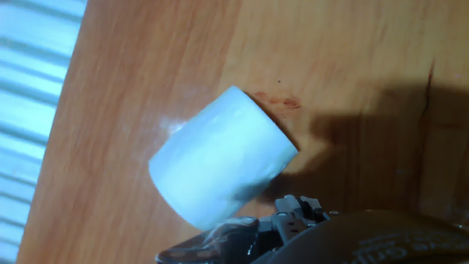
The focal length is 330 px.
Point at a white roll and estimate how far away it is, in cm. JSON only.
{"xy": [220, 158], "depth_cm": 27.4}
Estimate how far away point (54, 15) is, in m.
0.366
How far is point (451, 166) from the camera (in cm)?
35.7
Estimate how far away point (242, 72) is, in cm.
36.1
